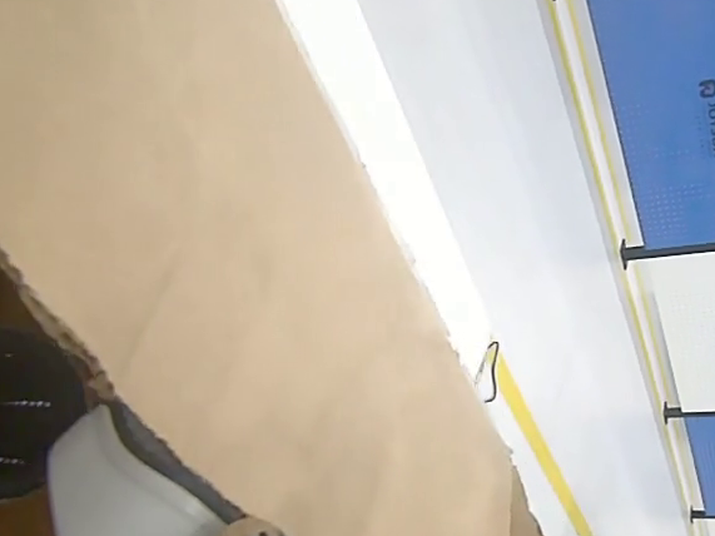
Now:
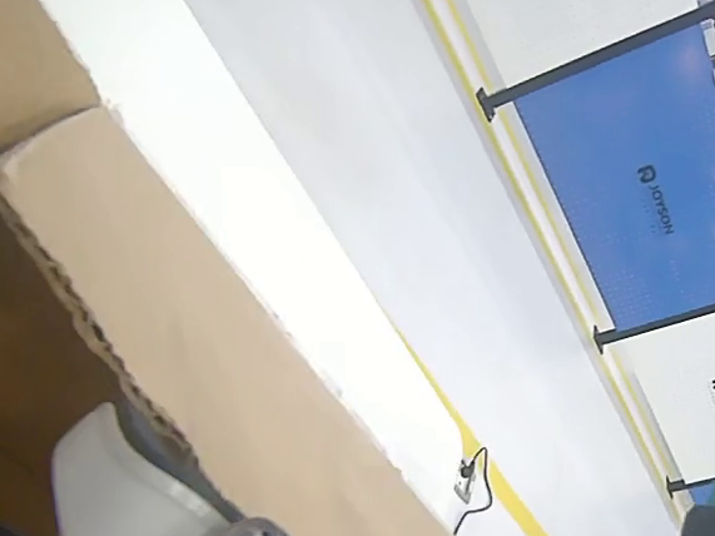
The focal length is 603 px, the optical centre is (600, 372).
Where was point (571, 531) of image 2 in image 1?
[564, 437]
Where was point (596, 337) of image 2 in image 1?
[623, 251]
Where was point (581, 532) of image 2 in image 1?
[573, 440]
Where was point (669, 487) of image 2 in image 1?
[665, 413]
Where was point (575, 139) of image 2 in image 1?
[639, 37]
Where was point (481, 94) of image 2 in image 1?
out of view
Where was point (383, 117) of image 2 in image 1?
out of view
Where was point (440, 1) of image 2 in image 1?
out of view
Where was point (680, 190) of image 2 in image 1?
out of view
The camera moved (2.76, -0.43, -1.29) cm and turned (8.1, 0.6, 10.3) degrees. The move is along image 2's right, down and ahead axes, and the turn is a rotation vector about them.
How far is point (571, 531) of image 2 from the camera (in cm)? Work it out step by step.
In image 1: (564, 437)
Lens distortion: small
Without the rotation = (564, 437) rotated by (-8.1, -0.6, -10.3) degrees = (577, 531)
Shift in x = 577 - 571 = 6 px, too small to triangulate
Estimated depth ≈ 263.7 cm
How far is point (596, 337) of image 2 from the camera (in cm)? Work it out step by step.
In image 1: (623, 251)
Lens distortion: small
Without the rotation = (623, 251) rotated by (-8.1, -0.6, -10.3) degrees = (602, 336)
Shift in x = 602 - 596 = 6 px, too small to triangulate
Estimated depth ≈ 361.7 cm
